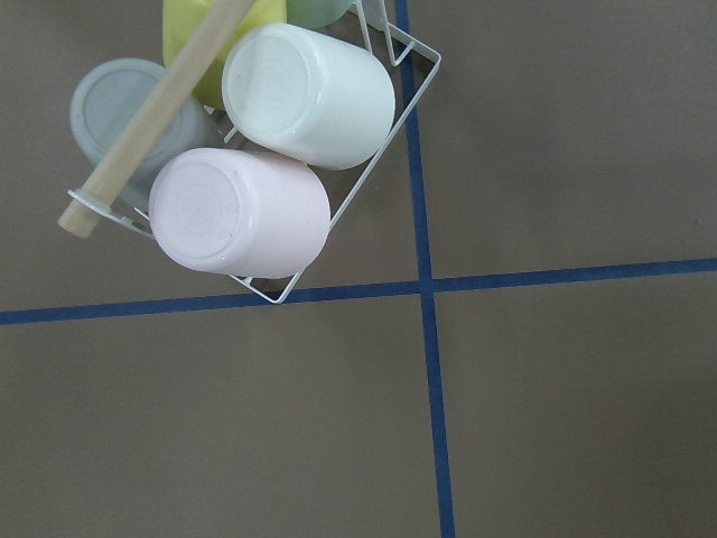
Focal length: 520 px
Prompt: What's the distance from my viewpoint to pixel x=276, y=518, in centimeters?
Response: Roughly 37.9 centimeters.

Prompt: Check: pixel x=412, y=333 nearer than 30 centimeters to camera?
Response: No.

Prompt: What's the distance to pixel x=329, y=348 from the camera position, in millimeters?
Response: Roughly 390 millimeters.

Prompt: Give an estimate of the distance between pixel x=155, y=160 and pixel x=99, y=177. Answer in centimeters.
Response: Roughly 3.0 centimeters.

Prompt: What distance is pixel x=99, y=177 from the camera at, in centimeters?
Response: Roughly 23.0 centimeters.

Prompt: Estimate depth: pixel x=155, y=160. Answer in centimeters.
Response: Roughly 25.2 centimeters.

